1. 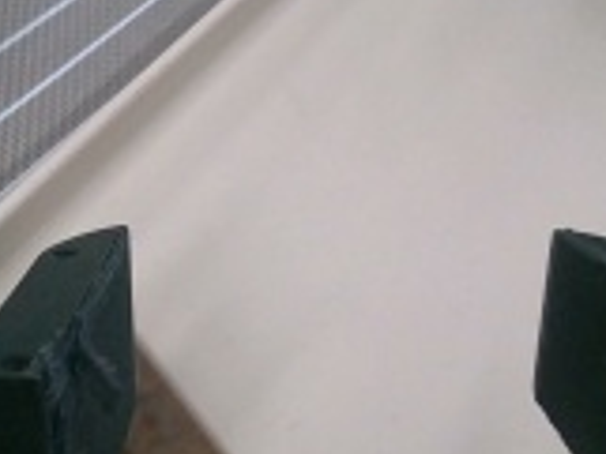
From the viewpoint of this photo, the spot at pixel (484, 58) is 0.229 m away.
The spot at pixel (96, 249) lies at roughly 0.092 m from the camera.
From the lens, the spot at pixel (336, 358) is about 0.159 m away.
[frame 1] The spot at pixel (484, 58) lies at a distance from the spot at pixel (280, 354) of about 0.115 m.
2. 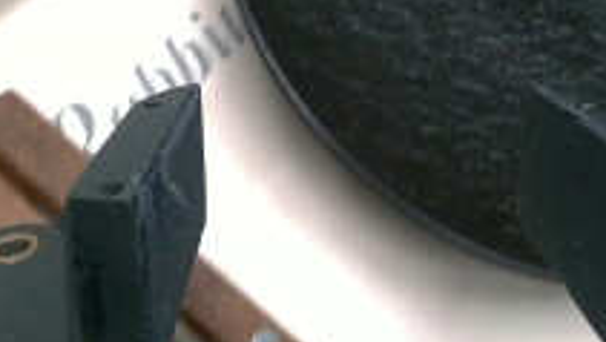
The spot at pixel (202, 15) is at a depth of 0.192 m.
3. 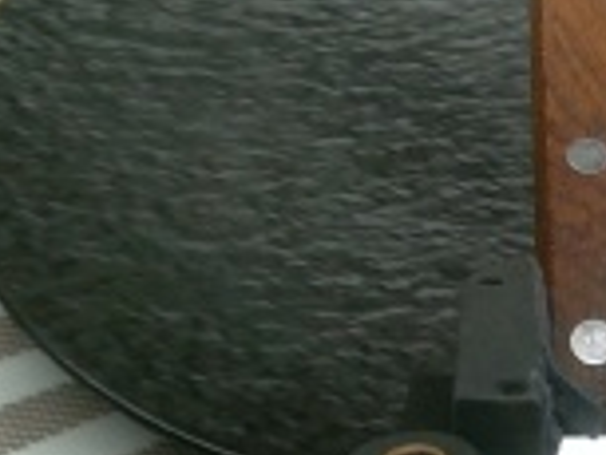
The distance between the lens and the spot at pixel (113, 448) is 0.201 m.
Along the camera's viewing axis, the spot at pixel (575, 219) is 0.097 m out.
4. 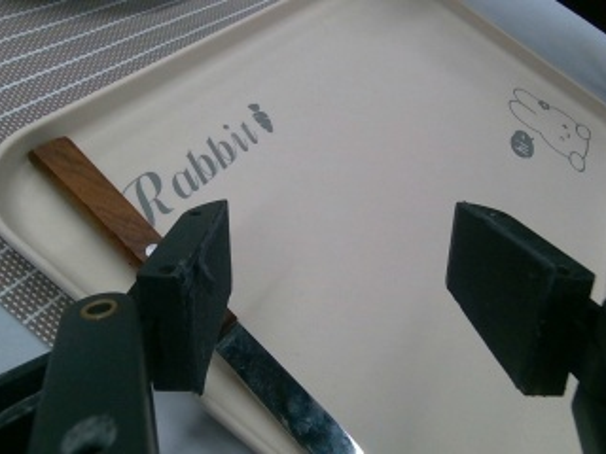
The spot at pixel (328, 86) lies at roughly 0.248 m from the camera.
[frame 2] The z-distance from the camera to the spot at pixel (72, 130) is 0.164 m.
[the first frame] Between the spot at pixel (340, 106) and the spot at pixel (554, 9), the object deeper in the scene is the spot at pixel (554, 9).
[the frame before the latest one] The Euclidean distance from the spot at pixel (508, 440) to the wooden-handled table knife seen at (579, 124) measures 0.047 m.
